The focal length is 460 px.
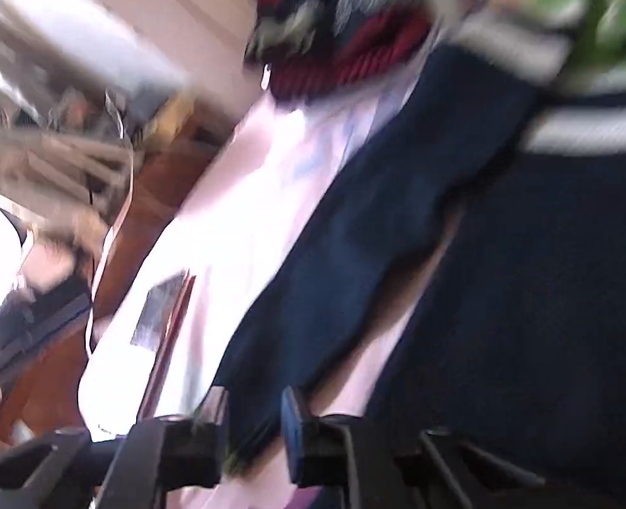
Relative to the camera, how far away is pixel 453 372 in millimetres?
210

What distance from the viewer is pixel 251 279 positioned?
392 millimetres

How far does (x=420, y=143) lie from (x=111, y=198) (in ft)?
1.728

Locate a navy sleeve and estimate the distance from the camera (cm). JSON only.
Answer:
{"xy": [345, 234], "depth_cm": 31.6}

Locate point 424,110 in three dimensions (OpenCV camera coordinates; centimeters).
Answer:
(7.8, -9.9, 30.7)

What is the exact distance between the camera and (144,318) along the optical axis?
1.612 feet

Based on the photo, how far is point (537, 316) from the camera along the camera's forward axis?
193 millimetres

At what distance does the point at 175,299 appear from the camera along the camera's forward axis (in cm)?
45.9

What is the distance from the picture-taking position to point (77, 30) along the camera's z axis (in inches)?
24.09

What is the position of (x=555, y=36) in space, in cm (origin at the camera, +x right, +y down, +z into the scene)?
(17.0, -14.8, 26.4)

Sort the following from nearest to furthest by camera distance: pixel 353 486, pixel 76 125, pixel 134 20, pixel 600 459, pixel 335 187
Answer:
pixel 353 486 < pixel 600 459 < pixel 335 187 < pixel 134 20 < pixel 76 125

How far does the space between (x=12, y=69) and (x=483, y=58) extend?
773 mm

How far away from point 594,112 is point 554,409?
167 millimetres

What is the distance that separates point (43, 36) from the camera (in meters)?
0.660

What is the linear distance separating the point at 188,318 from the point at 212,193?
0.196 meters

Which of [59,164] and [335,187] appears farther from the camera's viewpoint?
[59,164]

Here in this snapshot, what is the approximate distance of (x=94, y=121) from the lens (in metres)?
0.824
